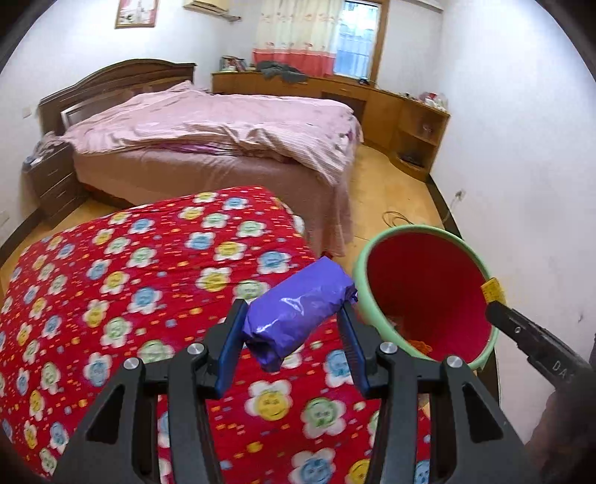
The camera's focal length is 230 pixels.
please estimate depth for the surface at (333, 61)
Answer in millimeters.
The camera is 2378 mm from the surface at (333, 61).
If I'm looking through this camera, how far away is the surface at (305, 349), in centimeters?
Close to 19.9 cm.
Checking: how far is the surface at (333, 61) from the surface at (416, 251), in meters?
roughly 3.278 m
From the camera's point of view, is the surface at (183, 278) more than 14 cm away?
Yep.
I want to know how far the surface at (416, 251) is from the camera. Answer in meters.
Close to 0.350 m.
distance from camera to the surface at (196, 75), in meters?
Estimated at 2.284 m.
